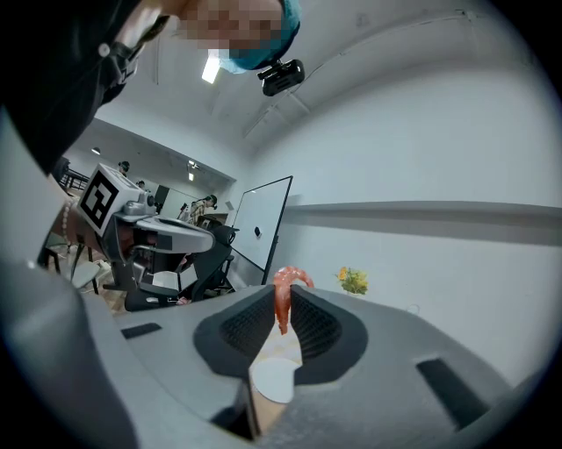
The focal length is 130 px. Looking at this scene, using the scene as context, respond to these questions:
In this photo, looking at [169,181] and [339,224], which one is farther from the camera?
[169,181]

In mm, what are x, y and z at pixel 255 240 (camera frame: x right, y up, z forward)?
(-282, -192, 1342)

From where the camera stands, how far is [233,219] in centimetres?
253.7

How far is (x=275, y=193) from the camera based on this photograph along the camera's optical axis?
1316 mm

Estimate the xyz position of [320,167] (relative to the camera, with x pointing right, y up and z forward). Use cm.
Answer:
(35.5, 52.0, 116.8)

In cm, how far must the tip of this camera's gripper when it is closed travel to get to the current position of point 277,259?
141.9

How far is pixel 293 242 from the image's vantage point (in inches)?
53.47

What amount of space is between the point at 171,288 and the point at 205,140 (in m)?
2.740

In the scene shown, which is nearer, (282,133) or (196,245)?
(196,245)

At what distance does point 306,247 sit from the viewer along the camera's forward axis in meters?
1.206

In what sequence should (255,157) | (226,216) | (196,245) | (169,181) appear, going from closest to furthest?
1. (196,245)
2. (255,157)
3. (226,216)
4. (169,181)

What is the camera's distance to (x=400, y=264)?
1.992ft

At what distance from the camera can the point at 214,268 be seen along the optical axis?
86.2 centimetres

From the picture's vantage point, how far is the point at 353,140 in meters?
0.948

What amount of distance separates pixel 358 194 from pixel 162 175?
636.0 cm

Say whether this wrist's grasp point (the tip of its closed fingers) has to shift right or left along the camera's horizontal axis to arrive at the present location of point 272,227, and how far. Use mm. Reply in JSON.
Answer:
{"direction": "left", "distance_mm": 80}

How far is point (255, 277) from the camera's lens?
66.07 inches

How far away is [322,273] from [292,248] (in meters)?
0.429

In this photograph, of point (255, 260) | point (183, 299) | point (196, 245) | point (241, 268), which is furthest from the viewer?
point (241, 268)

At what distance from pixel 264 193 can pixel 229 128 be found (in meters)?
2.239

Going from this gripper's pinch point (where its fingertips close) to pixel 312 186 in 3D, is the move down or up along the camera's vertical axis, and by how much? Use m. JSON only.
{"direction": "up", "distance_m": 0.383}

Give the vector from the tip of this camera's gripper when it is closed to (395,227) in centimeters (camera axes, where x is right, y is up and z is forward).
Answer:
(72.3, 1.9, 58.1)

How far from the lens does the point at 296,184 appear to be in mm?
1363

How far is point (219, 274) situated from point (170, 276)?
0.603 m

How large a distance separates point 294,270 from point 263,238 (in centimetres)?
112.5

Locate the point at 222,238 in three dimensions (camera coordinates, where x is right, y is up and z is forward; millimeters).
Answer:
(-504, -142, 1054)
